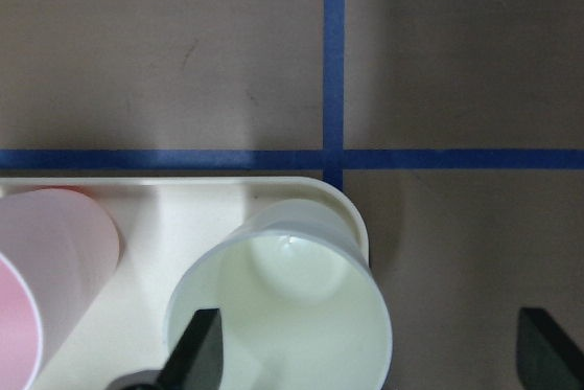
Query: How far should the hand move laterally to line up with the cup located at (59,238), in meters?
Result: 0.121 m to the left
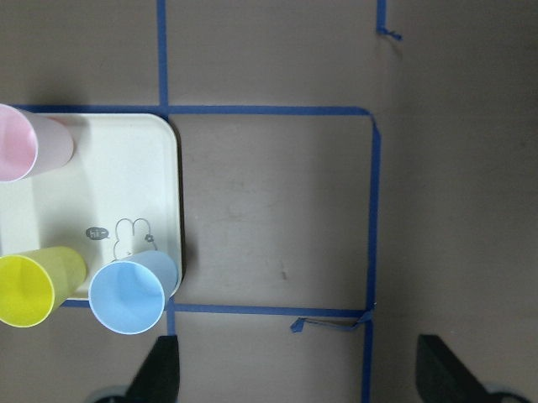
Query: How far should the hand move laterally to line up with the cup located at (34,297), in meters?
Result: 0.280 m to the left
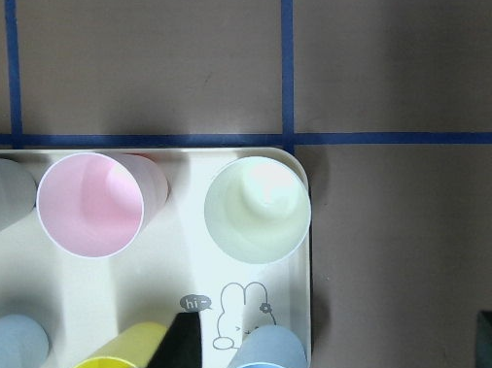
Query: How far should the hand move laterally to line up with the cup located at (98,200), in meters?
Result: 0.186 m to the left
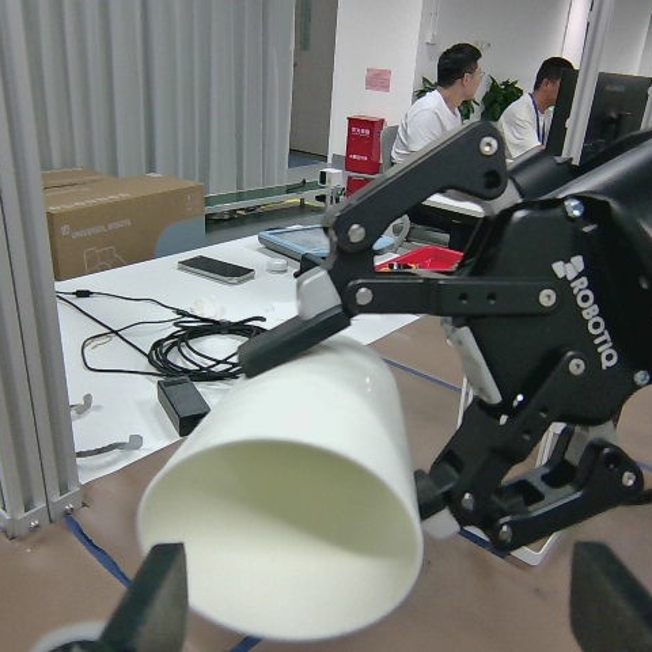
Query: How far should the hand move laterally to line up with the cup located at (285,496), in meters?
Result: 0.031 m to the left
